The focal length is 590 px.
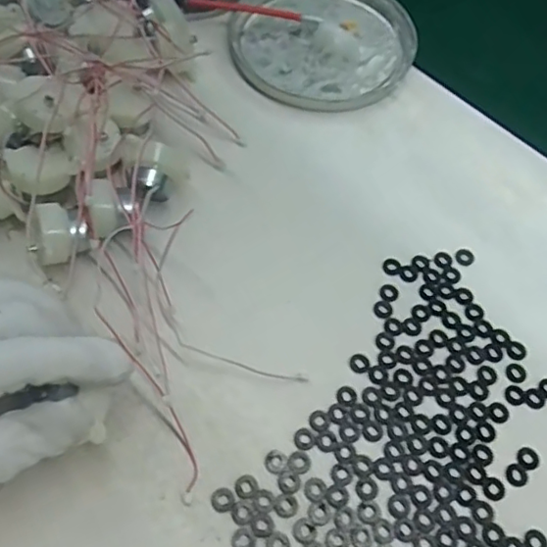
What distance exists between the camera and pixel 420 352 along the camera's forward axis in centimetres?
31.0

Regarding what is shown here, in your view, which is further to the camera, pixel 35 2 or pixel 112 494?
pixel 35 2

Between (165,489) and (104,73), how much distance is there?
23.3cm

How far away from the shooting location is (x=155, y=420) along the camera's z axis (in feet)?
0.935

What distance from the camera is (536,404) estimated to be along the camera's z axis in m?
0.299

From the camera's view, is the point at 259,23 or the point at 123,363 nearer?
the point at 123,363

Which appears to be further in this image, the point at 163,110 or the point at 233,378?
the point at 163,110

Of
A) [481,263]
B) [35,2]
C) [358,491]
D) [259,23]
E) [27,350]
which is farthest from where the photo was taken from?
[259,23]

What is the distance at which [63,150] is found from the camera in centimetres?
32.8

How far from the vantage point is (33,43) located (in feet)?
1.130

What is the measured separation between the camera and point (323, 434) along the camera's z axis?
0.284 m

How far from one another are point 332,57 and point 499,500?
30.4 centimetres

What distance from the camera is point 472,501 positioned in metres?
0.272

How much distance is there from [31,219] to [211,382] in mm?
130

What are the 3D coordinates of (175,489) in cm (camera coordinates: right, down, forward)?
(-4.4, 9.8, 26.7)

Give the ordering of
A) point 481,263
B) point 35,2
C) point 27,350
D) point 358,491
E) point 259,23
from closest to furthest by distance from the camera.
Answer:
point 27,350
point 358,491
point 481,263
point 35,2
point 259,23

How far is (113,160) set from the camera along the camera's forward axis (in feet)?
1.129

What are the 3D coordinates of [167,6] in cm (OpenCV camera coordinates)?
(-7.4, -18.7, 41.0)

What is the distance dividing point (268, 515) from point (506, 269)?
0.623 ft

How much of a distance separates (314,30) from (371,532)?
33.2 centimetres

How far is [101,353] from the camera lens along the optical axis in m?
0.255

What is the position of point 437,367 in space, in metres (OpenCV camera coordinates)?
(0.086, 0.049, 0.306)

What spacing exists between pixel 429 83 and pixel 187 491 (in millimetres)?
307
